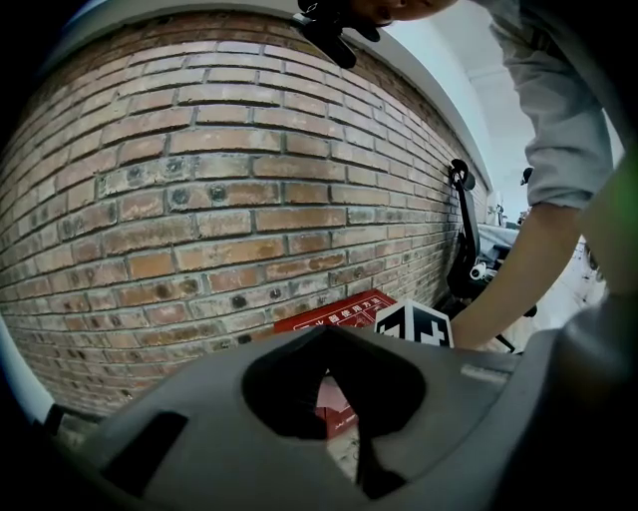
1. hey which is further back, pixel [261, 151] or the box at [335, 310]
box at [335, 310]
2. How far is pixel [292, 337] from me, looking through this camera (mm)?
85
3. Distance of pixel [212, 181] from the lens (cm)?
24.2
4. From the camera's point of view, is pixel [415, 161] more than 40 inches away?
nope
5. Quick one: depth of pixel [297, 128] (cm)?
29.1
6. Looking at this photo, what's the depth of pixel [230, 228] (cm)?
28.0
